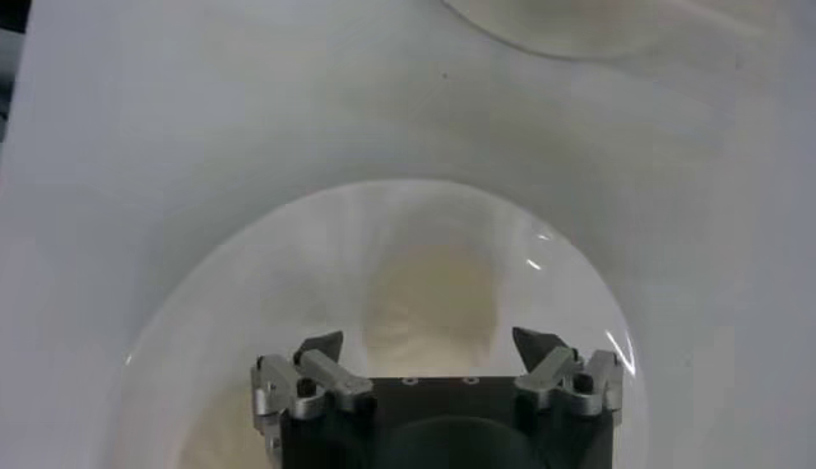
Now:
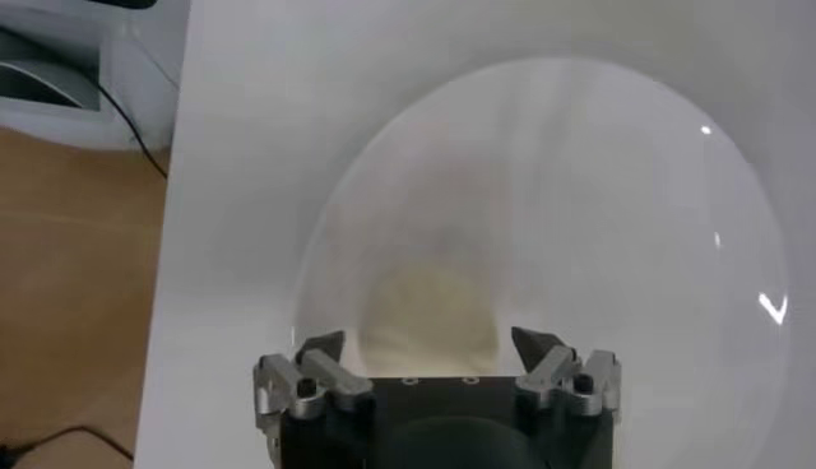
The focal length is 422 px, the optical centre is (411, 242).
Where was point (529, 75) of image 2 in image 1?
[377, 192]
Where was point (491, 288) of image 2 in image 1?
hidden
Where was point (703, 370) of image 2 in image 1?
out of view
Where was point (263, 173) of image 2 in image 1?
[90, 284]
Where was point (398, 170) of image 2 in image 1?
[233, 287]
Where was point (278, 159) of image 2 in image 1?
[108, 269]
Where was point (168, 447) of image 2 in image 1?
out of view
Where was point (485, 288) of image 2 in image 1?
hidden
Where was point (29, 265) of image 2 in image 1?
out of view
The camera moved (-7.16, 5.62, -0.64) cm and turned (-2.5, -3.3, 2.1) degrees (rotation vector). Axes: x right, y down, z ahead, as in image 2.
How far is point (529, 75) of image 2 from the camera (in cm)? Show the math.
Match in image 1: (377, 192)
Lens distortion: small
Corrected for the turn = (377, 192) rotated by (2.5, 3.3, -2.1) degrees = (399, 174)
Disparity in x = 399 - 529 = -130 px
Pixels from centre = 399 - 411 = -12 px
Depth = (focal length · move right - pixels from centre · move ahead) / disparity = (422 · (-7.16) - (-12) · (-0.64)) / (-130) = (-3021.52 - 7.68) / (-130) = -3029.2 / (-130) = 23.3 cm
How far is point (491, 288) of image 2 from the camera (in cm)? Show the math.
Match in image 1: hidden, so can't triangulate
Depth by eye ≈ 25.5 cm
